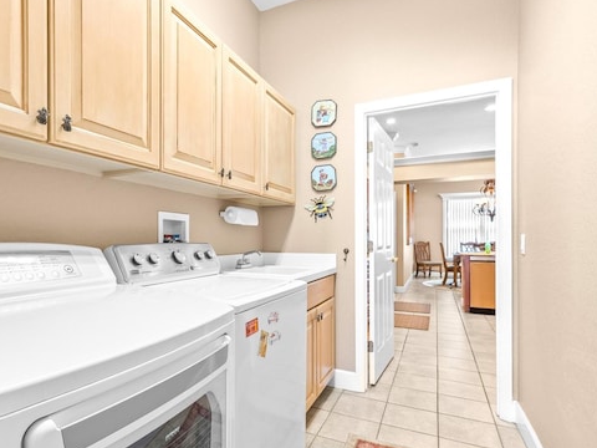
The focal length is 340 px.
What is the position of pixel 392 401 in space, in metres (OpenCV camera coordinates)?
(0.64, 1.23, 2.31)

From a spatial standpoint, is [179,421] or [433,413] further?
[433,413]

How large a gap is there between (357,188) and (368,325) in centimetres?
102

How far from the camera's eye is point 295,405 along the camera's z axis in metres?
1.48

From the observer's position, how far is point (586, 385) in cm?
118

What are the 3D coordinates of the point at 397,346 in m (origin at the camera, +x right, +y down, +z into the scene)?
(1.01, 1.28, 3.53)

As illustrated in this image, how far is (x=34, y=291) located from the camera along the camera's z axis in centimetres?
95

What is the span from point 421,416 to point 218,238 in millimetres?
1736

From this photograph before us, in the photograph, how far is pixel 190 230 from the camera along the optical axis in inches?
78.3

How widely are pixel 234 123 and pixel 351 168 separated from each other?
39.9 inches

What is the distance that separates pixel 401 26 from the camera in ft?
8.17

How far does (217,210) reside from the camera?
2.25m

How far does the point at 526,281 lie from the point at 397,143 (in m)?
4.38

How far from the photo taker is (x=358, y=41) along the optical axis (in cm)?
260

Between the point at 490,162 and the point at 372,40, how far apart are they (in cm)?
516

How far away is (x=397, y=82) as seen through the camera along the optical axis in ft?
8.15

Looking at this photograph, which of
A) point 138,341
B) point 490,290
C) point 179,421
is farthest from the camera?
point 490,290

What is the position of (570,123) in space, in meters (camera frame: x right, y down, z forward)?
(1.04, -0.38, 1.39)

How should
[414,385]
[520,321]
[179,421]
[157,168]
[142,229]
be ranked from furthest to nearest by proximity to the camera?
[414,385], [520,321], [142,229], [157,168], [179,421]

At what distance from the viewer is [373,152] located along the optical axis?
2627 mm

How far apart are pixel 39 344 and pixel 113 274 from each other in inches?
29.1

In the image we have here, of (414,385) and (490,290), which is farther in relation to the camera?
(490,290)

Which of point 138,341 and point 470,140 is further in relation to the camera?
point 470,140
